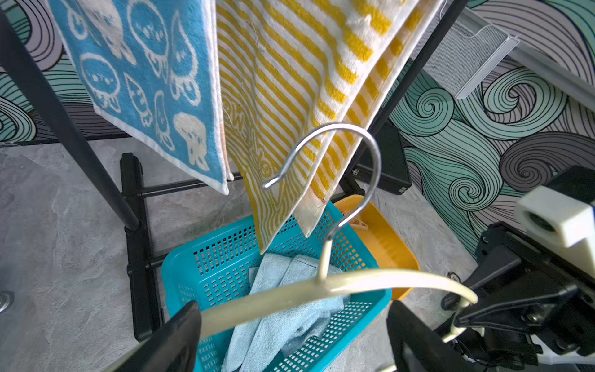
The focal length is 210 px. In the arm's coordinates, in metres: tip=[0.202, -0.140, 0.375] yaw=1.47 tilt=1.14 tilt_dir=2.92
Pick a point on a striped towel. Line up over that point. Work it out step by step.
Striped towel: pixel (312, 58)
Going straight down, the gripper lands at: (292, 309)
Gap right in the picture ≈ 0.009 m
Gap up in the picture ≈ 0.173 m
Picture right, in the arm's axes = (cos(yaw), sin(yaw)) = (cos(1.47), sin(1.47)) = (0.101, 0.995)
Picture up, in the arm's axes = (-sin(yaw), cos(yaw)) = (-0.995, 0.101)
Move = gap right × picture right + gap up × picture up = 0.009 × (0.101, 0.995) + 0.173 × (-0.995, 0.101) = (-0.171, 0.026) m
New position = tip + move = (0.202, -0.140) + (-0.171, 0.026) = (0.031, -0.114) m
Length of the move = √((-0.171)² + 0.026²) = 0.173 m
Lined up to begin with (within 0.02 m)? 0.173 ≥ 0.02, so no
